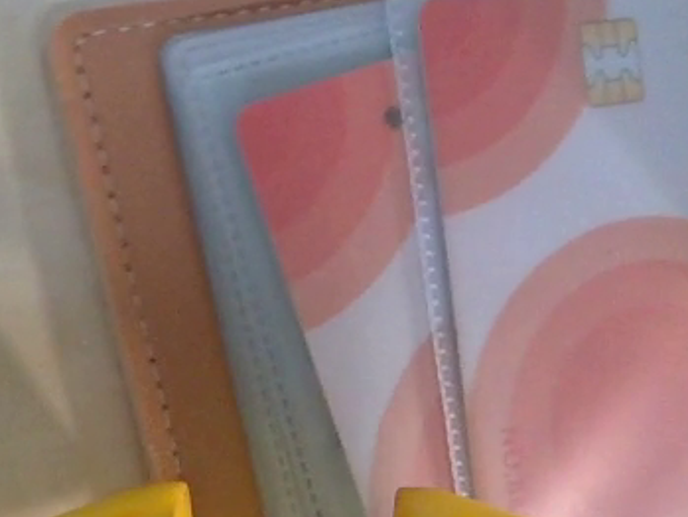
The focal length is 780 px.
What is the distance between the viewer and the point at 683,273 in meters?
0.11

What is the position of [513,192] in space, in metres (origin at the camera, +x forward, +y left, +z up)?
(0.102, -0.022, 0.009)

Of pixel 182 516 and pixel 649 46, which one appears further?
pixel 649 46

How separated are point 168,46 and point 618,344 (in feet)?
0.23

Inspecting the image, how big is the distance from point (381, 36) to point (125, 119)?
3.4 centimetres

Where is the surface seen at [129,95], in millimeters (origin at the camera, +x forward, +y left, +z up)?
(91, 26, 20)

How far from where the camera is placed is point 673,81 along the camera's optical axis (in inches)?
4.32

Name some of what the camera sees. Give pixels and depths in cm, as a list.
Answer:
- lettered card [616,354]: 11.0 cm
- open card holder [186,354]: 9.4 cm

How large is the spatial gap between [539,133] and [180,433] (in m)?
0.06

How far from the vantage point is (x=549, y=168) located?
104 millimetres

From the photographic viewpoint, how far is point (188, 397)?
9.4 cm

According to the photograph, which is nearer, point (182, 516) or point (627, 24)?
point (182, 516)

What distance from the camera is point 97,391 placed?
93 millimetres

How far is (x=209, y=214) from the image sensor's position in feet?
0.30

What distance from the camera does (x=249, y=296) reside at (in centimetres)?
9.4

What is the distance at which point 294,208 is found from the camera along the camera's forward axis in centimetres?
9.4
